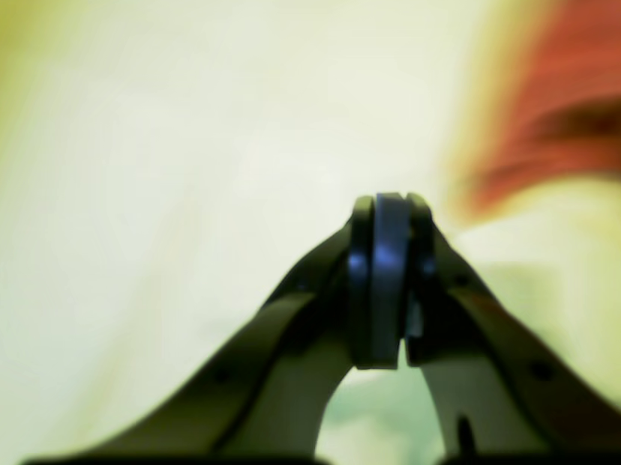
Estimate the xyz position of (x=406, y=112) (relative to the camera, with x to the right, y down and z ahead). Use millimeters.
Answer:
(46, -57, 191)

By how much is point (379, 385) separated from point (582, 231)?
118mm

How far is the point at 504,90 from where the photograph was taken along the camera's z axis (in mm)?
173

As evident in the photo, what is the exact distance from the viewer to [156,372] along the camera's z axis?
0.801 feet

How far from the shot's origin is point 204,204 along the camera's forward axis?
0.772 feet

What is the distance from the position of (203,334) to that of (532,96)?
0.204 m

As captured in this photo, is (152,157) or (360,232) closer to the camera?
(360,232)

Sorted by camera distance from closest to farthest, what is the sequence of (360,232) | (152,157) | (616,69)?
(360,232) < (616,69) < (152,157)

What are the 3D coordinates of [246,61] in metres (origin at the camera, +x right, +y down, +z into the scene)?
(-0.032, -0.090, 0.226)

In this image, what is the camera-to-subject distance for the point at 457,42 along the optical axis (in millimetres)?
182

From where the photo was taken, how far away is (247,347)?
7.3 cm

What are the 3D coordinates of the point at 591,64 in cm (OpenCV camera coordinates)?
(12.0, -7.2, 15.8)

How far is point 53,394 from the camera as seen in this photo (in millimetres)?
273

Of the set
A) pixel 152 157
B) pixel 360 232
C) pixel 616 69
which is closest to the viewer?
pixel 360 232

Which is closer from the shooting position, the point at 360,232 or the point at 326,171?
the point at 360,232

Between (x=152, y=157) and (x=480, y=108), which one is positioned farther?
(x=152, y=157)

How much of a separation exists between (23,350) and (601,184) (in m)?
0.340

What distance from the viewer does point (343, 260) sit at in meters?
0.099

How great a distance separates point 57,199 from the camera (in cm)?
27.6

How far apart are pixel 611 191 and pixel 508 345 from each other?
0.137 metres

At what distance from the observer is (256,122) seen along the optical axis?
0.223m

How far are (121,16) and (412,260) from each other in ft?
0.801

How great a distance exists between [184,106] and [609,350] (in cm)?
24.4
